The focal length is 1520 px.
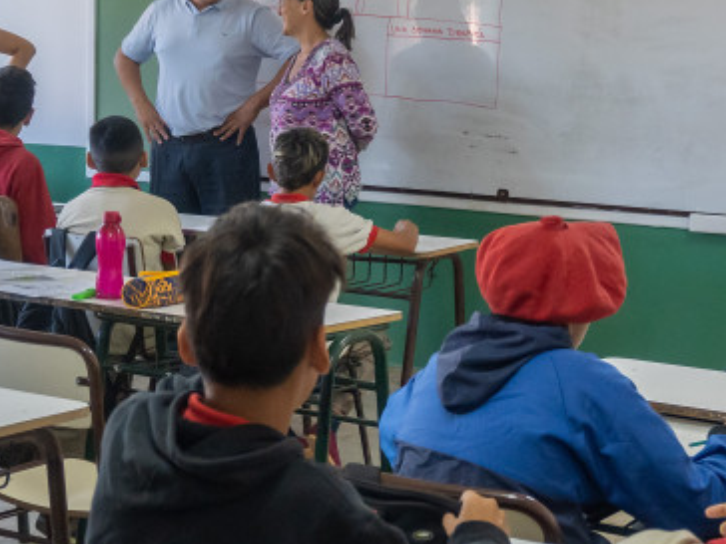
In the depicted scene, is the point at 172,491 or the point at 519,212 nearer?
the point at 172,491

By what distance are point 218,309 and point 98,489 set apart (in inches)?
9.5

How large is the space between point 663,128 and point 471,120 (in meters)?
0.76

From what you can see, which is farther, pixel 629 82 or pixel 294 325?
pixel 629 82

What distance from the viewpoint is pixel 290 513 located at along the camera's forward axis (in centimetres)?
145

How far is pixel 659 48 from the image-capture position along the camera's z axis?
5.83m

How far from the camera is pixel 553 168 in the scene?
6.05m

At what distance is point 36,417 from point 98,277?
1401 mm

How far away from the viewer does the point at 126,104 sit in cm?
696

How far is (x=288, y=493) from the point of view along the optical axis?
146cm

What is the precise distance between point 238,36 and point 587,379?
13.6 feet

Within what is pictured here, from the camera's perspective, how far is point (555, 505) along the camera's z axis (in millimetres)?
2255

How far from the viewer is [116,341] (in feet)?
13.6

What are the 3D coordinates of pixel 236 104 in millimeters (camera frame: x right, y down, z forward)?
(-516, -683, 6188)

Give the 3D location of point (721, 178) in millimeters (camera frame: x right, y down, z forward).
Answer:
(1316, -345, 5785)

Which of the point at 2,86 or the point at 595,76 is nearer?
the point at 2,86

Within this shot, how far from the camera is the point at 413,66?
6.27m

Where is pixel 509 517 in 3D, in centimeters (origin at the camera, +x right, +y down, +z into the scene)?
(20, 33, 207)

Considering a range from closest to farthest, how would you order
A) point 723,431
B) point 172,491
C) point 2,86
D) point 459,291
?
point 172,491, point 723,431, point 2,86, point 459,291

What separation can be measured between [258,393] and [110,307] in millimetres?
2212

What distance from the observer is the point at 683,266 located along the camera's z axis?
5880 millimetres

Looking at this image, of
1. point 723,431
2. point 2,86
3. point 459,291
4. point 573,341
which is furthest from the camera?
point 459,291

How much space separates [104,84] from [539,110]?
213cm
